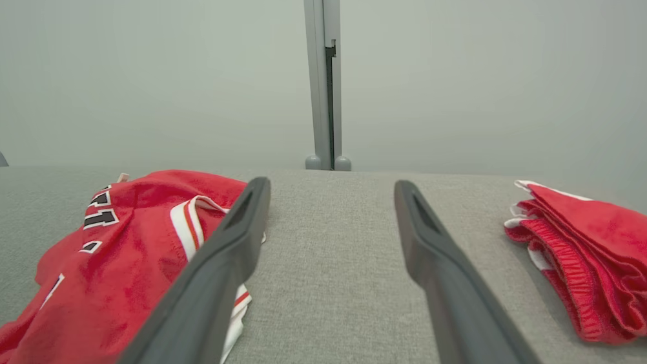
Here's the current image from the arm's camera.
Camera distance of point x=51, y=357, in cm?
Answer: approx. 17 cm
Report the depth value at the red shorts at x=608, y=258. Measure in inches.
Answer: approx. 8 in
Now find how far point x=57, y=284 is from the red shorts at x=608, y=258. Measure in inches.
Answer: approx. 13 in
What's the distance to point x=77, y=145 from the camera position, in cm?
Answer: approx. 88 cm
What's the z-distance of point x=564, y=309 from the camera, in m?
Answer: approx. 0.24 m
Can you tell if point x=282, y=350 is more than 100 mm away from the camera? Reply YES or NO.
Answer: YES
